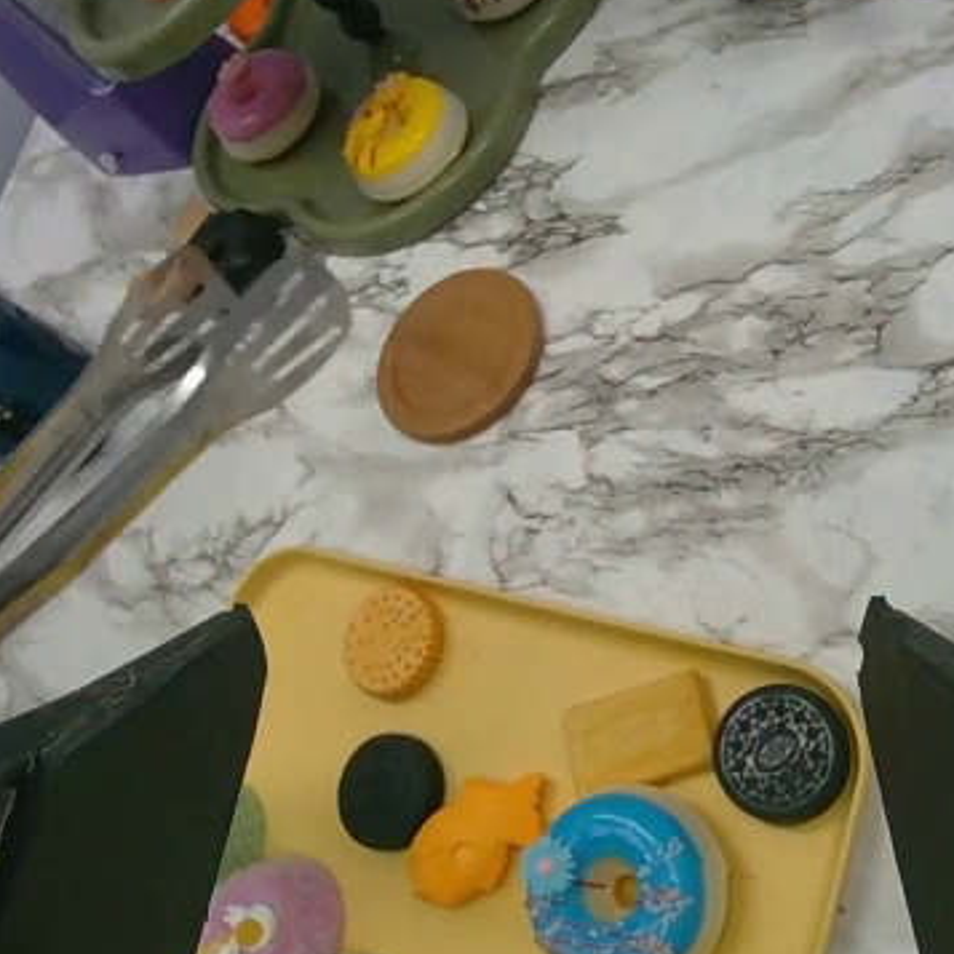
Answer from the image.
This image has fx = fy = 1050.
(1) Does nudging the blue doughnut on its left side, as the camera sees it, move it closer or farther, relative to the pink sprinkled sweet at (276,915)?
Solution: Farther
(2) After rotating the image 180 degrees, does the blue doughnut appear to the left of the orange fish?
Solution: Yes
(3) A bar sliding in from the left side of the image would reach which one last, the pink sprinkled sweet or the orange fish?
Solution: The orange fish
